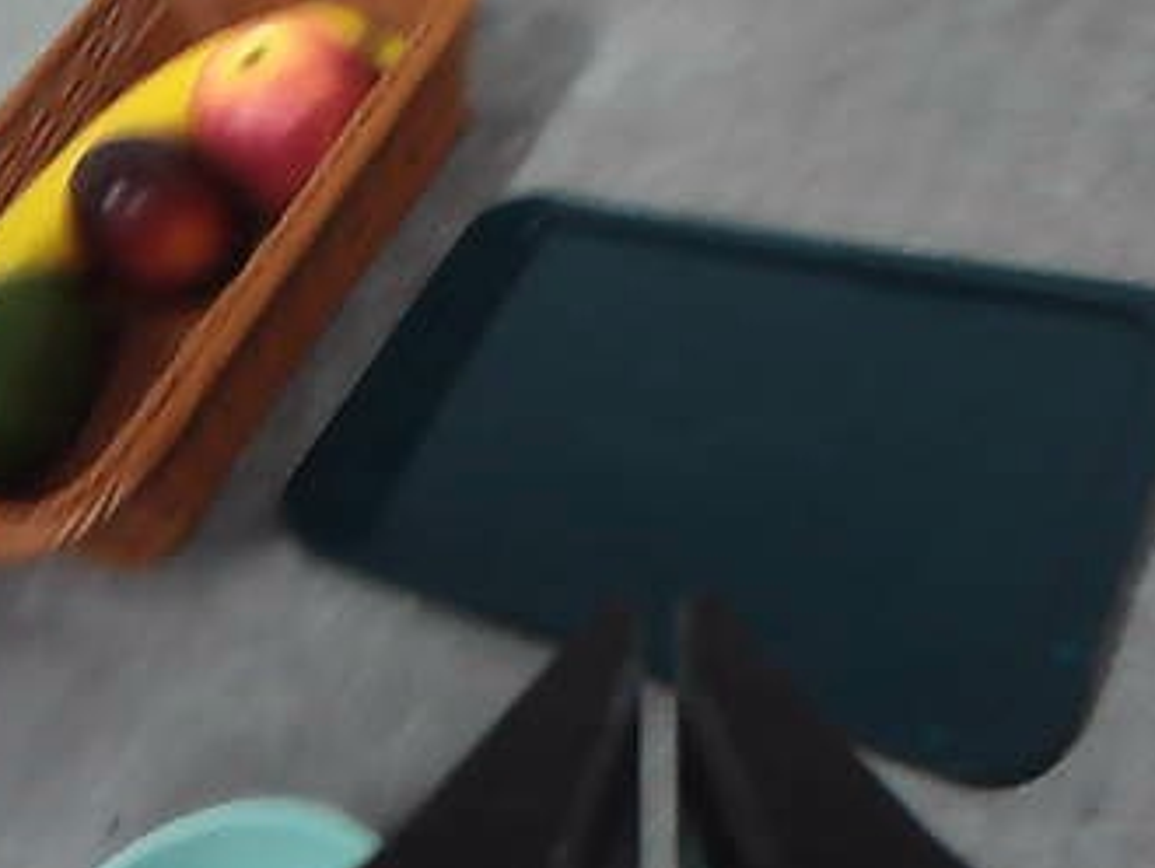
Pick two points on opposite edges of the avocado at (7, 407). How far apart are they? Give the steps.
Physical size ≈ 7.3 cm
Endpoints: (7, 281), (7, 491)
Size in the image = 491 - 281 = 210 px
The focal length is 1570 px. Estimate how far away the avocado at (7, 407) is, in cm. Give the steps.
Distance = focal length × physical size / size in the image = 1570 × 7.3 / 210 = 54.6 cm
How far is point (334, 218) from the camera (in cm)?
55.6
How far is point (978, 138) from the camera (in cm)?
54.2
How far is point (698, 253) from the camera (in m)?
0.542
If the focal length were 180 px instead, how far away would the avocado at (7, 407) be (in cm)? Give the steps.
Distance = focal length × physical size / size in the image = 180 × 7.3 / 210 = 6.3 cm
